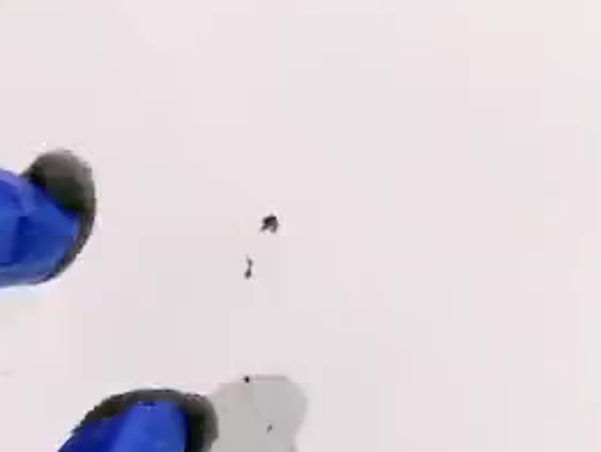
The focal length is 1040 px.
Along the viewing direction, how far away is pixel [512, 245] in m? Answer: 0.145 metres.
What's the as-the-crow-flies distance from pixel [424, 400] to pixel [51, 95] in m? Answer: 0.120 metres.
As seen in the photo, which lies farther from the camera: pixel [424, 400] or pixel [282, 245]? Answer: Pixel [282, 245].
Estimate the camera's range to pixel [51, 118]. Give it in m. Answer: 0.222 metres.
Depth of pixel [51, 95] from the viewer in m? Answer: 0.225 metres.
